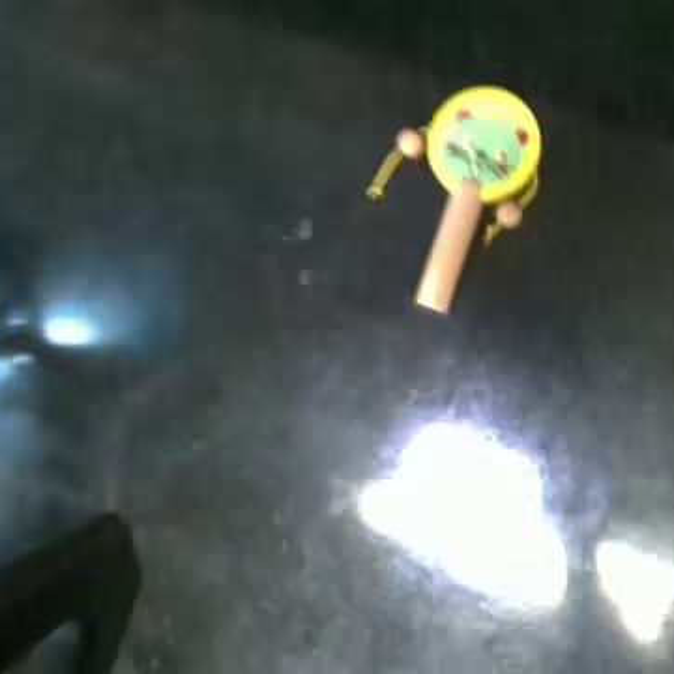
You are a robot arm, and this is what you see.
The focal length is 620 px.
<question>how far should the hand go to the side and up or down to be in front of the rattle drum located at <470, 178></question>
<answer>0.014 m right, then 0.012 m up</answer>
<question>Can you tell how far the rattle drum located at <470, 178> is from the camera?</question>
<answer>0.259 m</answer>
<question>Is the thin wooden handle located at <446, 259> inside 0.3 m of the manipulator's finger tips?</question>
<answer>yes</answer>
